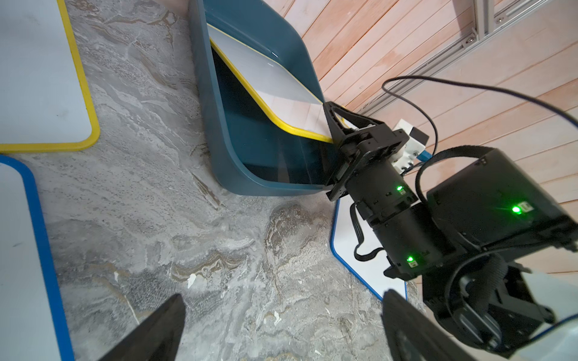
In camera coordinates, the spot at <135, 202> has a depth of 0.196 m.
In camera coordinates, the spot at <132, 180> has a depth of 0.201 m.
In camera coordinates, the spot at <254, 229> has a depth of 0.276 m.
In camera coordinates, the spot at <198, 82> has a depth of 0.280 m.
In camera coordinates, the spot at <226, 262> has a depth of 0.234 m.
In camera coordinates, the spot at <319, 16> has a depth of 0.436 m.
